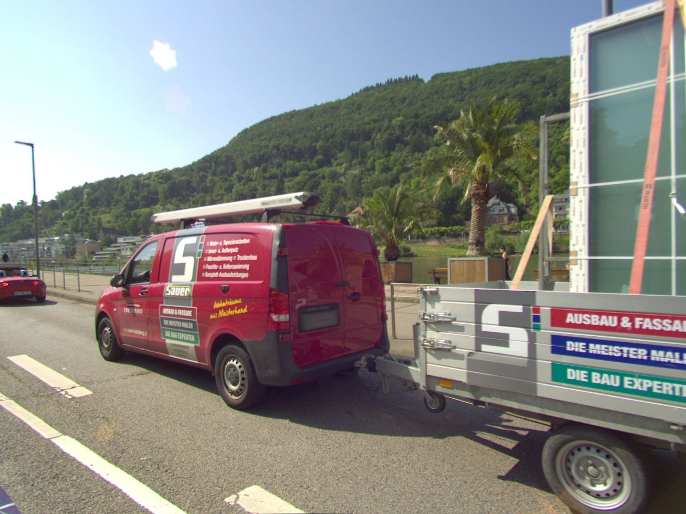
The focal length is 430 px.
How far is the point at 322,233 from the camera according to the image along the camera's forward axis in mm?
3938

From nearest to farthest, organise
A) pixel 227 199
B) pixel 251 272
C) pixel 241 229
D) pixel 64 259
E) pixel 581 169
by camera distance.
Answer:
pixel 581 169 < pixel 251 272 < pixel 241 229 < pixel 227 199 < pixel 64 259

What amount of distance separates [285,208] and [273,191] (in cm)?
29

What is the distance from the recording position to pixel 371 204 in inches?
719

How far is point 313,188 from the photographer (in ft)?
12.8

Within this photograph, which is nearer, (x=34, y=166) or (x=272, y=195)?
(x=272, y=195)

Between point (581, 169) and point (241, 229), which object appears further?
point (241, 229)

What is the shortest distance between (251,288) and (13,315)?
424 inches

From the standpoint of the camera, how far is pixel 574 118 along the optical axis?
3568mm

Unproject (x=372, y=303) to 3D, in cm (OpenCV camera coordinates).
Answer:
(29, 46, 434)

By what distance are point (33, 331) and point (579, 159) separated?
33.0ft

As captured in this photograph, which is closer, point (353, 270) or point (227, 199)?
point (353, 270)

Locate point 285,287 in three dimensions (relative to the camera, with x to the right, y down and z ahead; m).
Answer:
(-0.51, 0.26, 3.71)

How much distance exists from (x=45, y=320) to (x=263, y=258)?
899 centimetres

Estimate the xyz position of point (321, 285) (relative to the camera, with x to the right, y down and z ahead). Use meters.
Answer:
(-0.20, 0.24, 3.80)

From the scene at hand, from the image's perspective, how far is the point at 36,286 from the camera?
45.8ft

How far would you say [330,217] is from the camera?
4.13 metres

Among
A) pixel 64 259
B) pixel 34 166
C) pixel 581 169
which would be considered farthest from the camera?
pixel 64 259

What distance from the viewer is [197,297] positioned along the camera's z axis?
4.53 meters

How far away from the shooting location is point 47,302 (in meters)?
14.6

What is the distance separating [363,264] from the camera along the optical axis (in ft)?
14.2

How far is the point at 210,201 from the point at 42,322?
779 cm

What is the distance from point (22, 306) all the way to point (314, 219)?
14086mm
